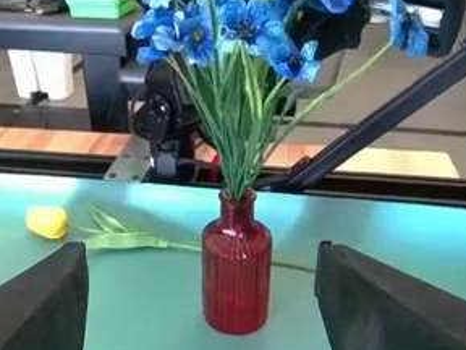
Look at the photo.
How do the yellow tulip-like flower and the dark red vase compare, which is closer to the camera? The dark red vase.
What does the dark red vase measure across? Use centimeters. 5.4 centimetres.
